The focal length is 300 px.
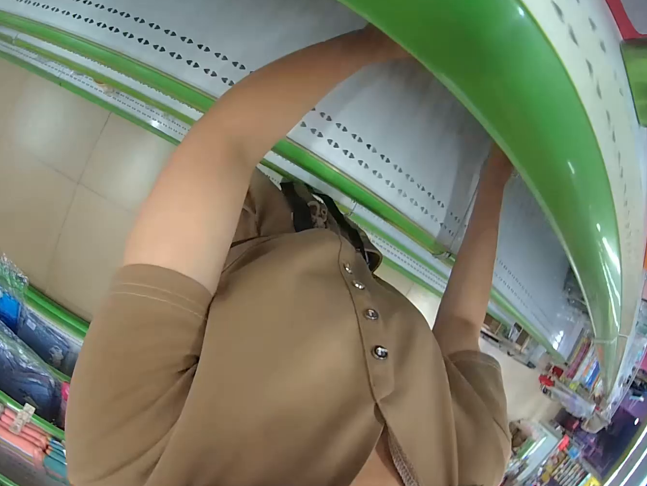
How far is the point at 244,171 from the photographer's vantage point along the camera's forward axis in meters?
0.23

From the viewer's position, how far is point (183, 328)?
140mm

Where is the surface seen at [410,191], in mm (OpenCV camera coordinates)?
(129, -72, 417)

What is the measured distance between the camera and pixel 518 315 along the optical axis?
61.8 centimetres

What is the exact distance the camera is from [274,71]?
8.82 inches

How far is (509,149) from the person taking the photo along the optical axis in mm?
77

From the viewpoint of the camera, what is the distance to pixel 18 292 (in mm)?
811

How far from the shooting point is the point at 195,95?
295 millimetres

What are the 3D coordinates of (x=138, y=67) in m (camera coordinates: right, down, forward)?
(-0.211, -0.210, 0.257)

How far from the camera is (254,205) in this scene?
0.40 metres

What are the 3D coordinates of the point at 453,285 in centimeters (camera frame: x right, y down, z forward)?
(19.3, 6.4, 40.7)

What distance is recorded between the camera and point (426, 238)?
0.45 metres
